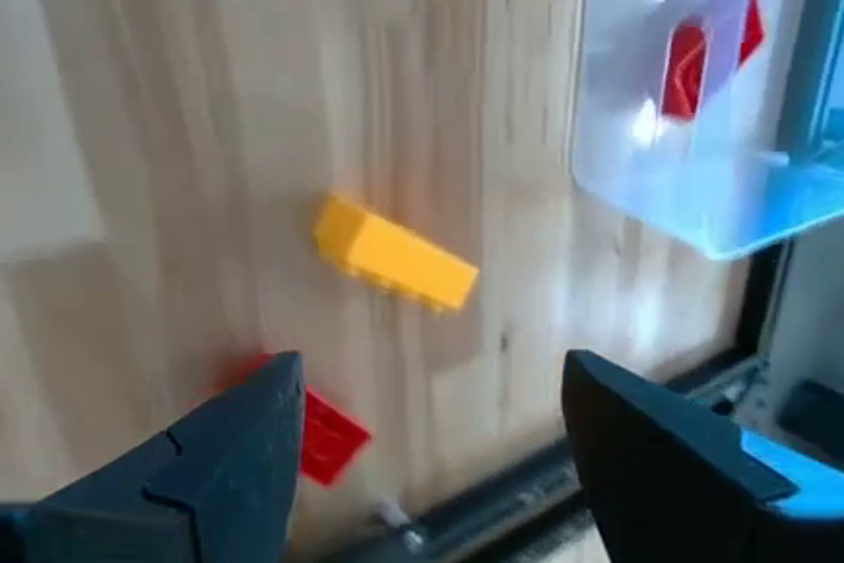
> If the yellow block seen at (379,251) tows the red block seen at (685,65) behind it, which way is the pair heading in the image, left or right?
left
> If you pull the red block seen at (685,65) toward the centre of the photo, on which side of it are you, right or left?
left
